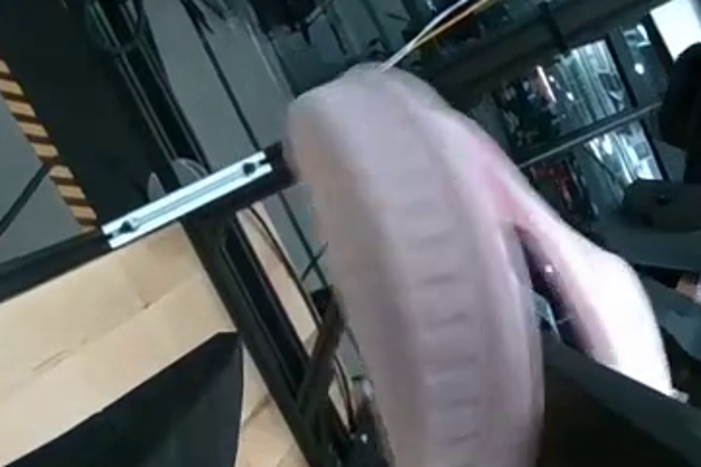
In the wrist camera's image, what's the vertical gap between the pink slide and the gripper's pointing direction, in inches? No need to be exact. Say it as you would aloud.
Up by one inch
